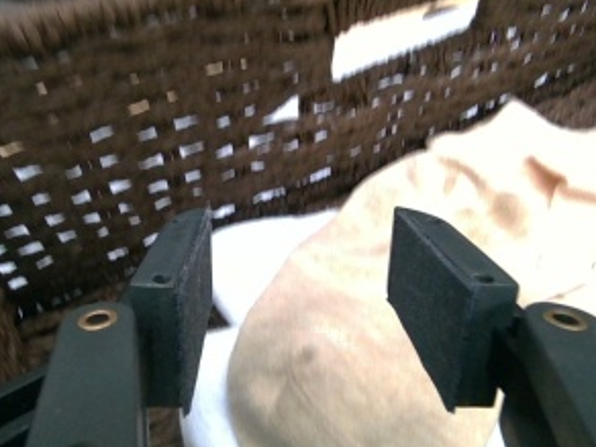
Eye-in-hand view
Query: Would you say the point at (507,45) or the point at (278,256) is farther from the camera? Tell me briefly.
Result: The point at (507,45) lies farther out.
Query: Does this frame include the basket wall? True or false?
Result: True
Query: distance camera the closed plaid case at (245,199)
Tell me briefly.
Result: The camera can't see the closed plaid case from here.
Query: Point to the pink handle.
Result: I can't spot any pink handle.
